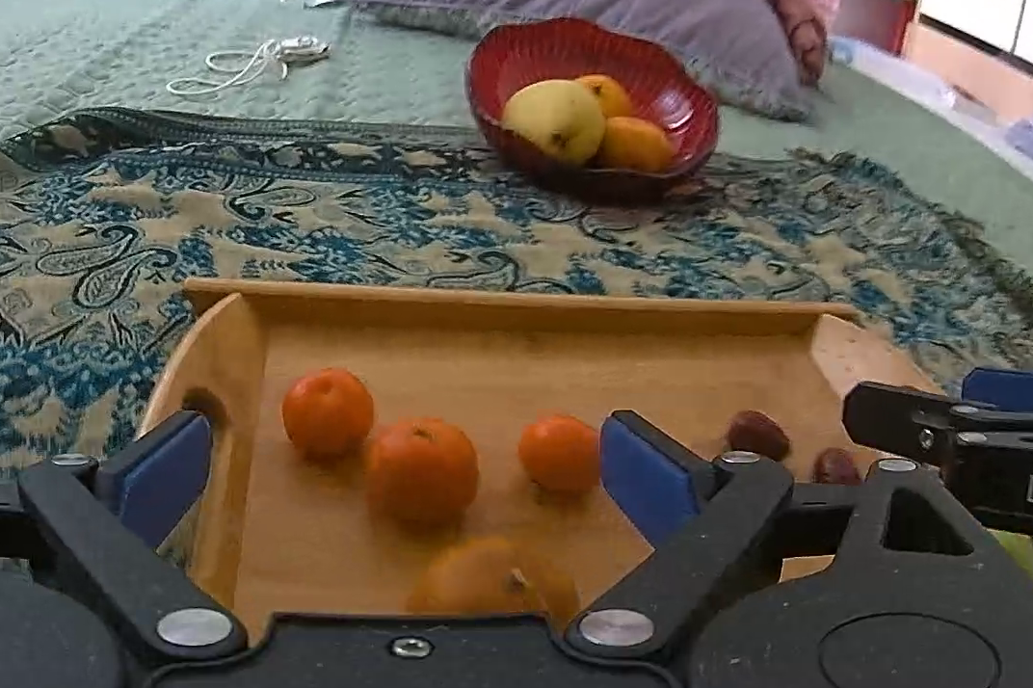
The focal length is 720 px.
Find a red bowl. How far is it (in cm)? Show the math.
Position in the image: (517, 57)
Endpoints: (466, 71), (712, 152)
Apparent size = sqrt((712 - 466)^2 + (152 - 71)^2) = 259 px
True size: about 21.4 cm
Depth = focal length * true size / apparent size = 720 * 21.4 / 259 = 59.5 cm
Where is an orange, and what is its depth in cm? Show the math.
Position in the image: (330, 410)
Endpoints: (284, 428), (372, 399)
Apparent size = sqrt((372 - 284)^2 + (428 - 399)^2) = 93 px
True size: about 3.6 cm
Depth = focal length * true size / apparent size = 720 * 3.6 / 93 = 27.9 cm
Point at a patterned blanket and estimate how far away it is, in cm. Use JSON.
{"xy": [30, 339], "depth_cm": 31.8}
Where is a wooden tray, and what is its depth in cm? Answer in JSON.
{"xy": [287, 536], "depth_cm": 23.9}
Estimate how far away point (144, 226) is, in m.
0.423
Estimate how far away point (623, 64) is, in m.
0.626
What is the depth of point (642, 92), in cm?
61.3
